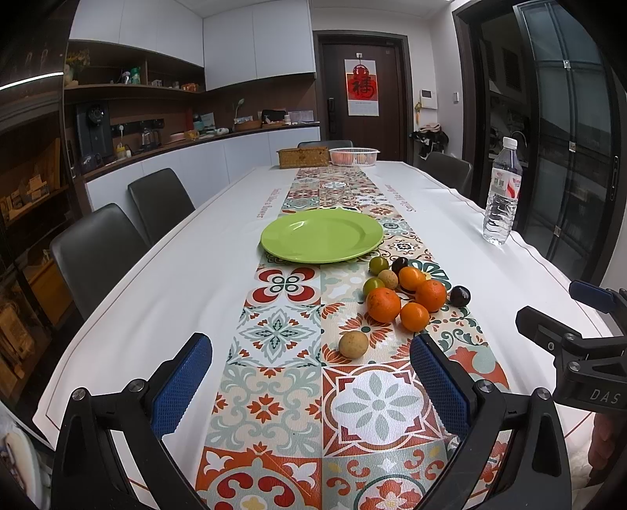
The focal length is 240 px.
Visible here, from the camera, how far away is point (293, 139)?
190.6cm

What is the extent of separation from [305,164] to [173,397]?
3.953 feet

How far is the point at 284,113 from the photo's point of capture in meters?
1.955

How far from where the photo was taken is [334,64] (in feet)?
6.014

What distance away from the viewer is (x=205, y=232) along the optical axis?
1.717ft

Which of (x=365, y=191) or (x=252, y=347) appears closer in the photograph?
(x=252, y=347)

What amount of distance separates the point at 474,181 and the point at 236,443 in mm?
2327

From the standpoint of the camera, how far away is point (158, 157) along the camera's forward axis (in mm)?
1032

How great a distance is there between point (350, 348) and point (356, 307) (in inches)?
3.15

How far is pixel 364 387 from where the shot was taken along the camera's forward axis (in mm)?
192

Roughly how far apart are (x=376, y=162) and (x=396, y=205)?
76.9 centimetres

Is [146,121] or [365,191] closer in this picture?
[365,191]

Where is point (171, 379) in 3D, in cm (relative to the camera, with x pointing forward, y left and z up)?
(6.8, 4.9, -4.0)

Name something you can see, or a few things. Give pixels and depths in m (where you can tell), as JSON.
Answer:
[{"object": "wicker box", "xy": [303, 157], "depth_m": 1.119}, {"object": "white basket", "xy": [354, 156], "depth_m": 1.062}, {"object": "water bottle", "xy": [502, 192]}, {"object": "empty green plate", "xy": [321, 235], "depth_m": 0.439}]

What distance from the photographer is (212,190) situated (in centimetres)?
170.5

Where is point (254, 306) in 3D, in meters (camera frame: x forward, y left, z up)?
(0.297, 0.071, -0.051)

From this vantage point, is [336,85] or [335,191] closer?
[335,191]

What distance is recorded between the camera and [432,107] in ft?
6.026
